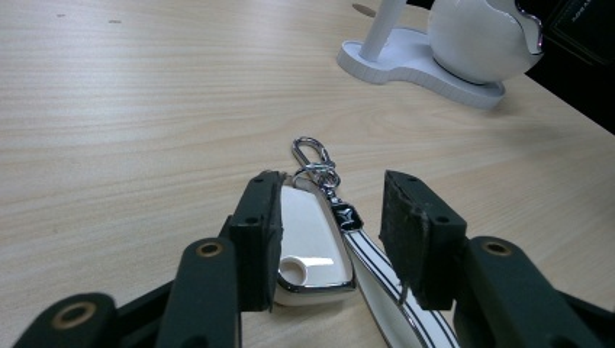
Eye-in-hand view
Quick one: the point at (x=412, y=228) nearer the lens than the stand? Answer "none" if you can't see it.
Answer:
Yes
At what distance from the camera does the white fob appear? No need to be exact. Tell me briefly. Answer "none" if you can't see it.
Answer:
The z-distance from the camera to the white fob is 14 centimeters.
